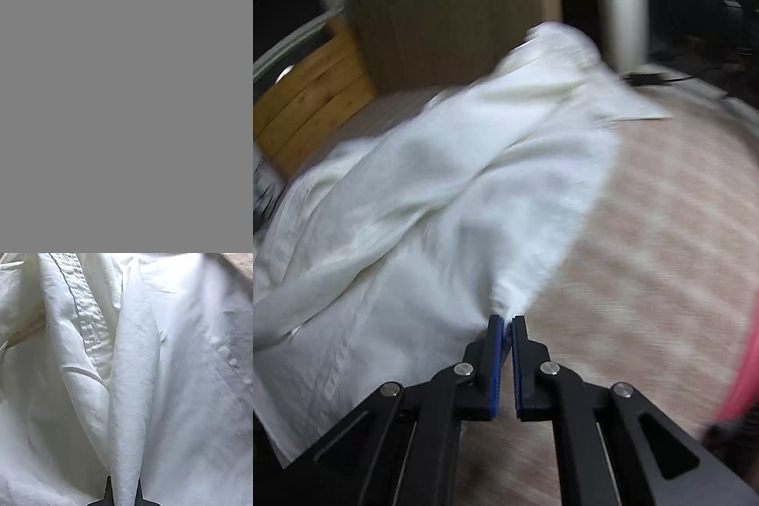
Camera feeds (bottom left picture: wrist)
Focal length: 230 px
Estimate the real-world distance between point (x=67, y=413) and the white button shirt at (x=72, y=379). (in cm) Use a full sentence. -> Between point (x=67, y=413) and the white button shirt at (x=72, y=379), the distance is 2.9cm.
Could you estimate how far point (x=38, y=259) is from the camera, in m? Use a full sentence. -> Point (x=38, y=259) sits 0.161m from the camera.
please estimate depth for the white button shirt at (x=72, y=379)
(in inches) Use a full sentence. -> The distance from the camera to the white button shirt at (x=72, y=379) is 5.0in.
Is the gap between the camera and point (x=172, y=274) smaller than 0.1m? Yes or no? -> No
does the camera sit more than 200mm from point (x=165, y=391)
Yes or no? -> No
